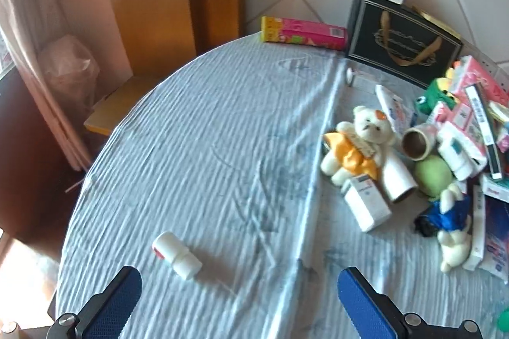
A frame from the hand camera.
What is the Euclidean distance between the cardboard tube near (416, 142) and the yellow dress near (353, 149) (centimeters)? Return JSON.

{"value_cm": 11.2}

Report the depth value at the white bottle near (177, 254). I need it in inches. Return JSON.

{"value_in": 9.0}

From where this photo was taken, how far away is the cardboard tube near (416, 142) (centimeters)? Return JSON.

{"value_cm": 26.6}

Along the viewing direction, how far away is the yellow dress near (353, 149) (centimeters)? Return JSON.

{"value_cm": 26.5}

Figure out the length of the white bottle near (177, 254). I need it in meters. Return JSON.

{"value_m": 0.055}

